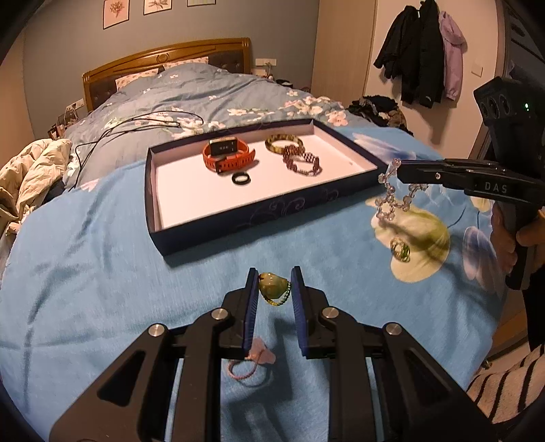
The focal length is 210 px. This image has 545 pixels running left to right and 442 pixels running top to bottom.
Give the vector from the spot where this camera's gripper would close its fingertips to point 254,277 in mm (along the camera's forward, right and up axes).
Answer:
(-20, -10, 4)

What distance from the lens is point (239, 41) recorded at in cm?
157.7

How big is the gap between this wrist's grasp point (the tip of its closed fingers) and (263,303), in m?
0.03

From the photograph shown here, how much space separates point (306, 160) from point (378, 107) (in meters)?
1.57

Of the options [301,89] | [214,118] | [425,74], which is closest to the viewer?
[214,118]

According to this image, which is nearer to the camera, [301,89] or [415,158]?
[415,158]

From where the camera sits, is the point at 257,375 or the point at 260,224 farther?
the point at 260,224

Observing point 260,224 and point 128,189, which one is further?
point 128,189

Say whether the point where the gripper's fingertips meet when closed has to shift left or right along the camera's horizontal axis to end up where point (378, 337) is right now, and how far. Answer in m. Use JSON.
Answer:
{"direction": "right", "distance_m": 0.042}

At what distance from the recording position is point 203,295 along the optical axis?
0.486 ft

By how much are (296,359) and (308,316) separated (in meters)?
0.07

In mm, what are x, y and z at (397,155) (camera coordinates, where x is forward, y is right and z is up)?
(351, 245, 127)

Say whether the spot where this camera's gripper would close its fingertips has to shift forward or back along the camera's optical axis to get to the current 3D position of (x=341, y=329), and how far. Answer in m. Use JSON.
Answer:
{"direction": "back", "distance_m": 0.062}

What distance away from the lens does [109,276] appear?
0.474 feet

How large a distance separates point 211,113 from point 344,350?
0.94 metres

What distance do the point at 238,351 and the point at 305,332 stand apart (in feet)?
0.09

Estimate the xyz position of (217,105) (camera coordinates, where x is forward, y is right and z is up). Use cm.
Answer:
(88.1, -27.1, 55.5)

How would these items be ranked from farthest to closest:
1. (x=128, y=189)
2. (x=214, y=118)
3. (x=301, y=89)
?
1. (x=301, y=89)
2. (x=214, y=118)
3. (x=128, y=189)

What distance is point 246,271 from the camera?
0.17m

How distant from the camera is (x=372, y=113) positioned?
1385 millimetres

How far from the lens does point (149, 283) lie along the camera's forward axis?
0.487 ft

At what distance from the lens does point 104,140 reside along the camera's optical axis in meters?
0.43

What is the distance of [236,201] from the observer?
0.744ft

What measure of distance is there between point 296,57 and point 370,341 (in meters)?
2.77

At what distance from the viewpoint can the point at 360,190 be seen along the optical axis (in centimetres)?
25.7

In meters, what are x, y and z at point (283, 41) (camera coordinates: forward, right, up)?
(1.754, 0.111, 2.049)

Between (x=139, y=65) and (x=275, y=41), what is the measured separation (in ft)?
4.89
